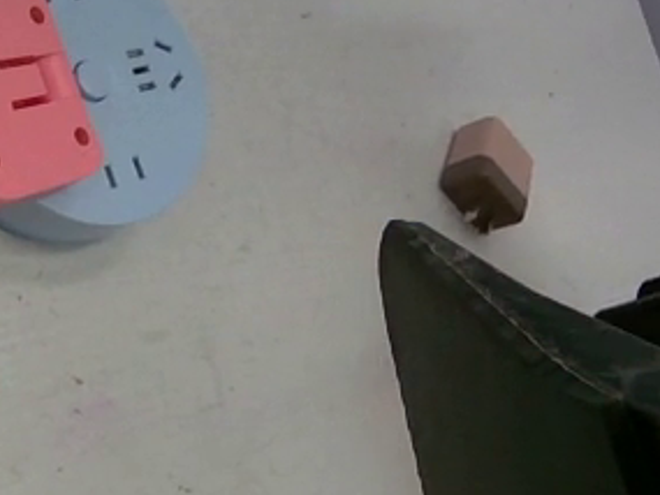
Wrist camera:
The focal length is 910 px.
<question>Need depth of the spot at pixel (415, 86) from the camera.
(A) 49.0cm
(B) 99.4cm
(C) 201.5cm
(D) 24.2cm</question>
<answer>(A) 49.0cm</answer>
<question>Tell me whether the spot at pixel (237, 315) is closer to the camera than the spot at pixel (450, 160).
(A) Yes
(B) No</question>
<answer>(A) Yes</answer>
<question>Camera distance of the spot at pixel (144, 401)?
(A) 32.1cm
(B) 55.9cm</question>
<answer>(A) 32.1cm</answer>
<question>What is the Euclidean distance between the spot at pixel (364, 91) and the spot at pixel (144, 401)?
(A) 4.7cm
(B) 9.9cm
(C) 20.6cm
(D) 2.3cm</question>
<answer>(C) 20.6cm</answer>
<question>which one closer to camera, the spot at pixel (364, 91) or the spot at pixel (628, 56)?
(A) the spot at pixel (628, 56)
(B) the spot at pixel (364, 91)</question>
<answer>(B) the spot at pixel (364, 91)</answer>
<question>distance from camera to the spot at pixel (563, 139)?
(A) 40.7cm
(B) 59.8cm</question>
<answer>(B) 59.8cm</answer>
